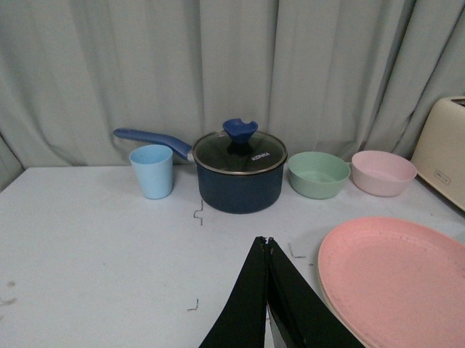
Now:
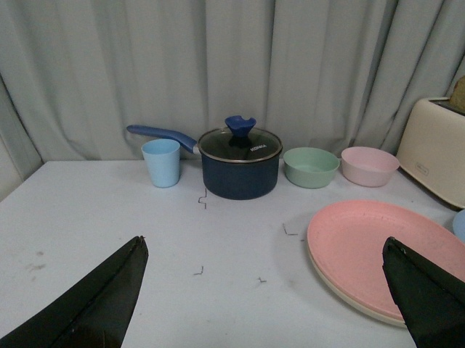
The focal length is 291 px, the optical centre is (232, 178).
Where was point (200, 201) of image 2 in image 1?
[195, 215]
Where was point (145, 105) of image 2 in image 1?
[133, 107]
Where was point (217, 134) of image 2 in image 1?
[214, 138]
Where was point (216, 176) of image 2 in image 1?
[213, 188]
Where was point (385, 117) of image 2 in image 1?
[400, 118]
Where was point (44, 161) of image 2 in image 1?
[25, 167]
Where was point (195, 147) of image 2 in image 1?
[190, 154]
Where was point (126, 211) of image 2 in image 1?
[113, 228]
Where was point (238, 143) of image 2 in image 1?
[238, 151]
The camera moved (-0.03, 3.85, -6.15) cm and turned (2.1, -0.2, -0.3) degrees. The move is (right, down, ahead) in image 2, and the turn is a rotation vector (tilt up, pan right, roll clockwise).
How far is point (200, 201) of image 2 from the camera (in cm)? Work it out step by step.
Same point in image 1: (195, 215)
Lens distortion: small
Without the rotation = (195, 215) rotated by (-2.1, 0.2, 0.3) degrees = (196, 226)
Parallax in y = 226 - 201 = 25 px
Pixels from centre = 226 - 178 = 48 px
Depth = (focal length * move down - pixels from centre * move ahead) / parallax = (291 * 3.85 - 48 * (-6.15)) / 25 = (1120.35 - (-295.2)) / 25 = 1415.55 / 25 = 56.6 cm
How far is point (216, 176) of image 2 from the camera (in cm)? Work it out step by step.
Same point in image 1: (213, 188)
Lens distortion: small
Without the rotation = (213, 188) rotated by (-2.1, 0.2, 0.3) degrees = (214, 199)
Parallax in y = 199 - 176 = 23 px
Pixels from centre = 199 - 178 = 21 px
Depth = (focal length * move down - pixels from centre * move ahead) / parallax = (291 * 3.85 - 21 * (-6.15)) / 23 = (1120.35 - (-129.15)) / 23 = 1249.5 / 23 = 54.3 cm
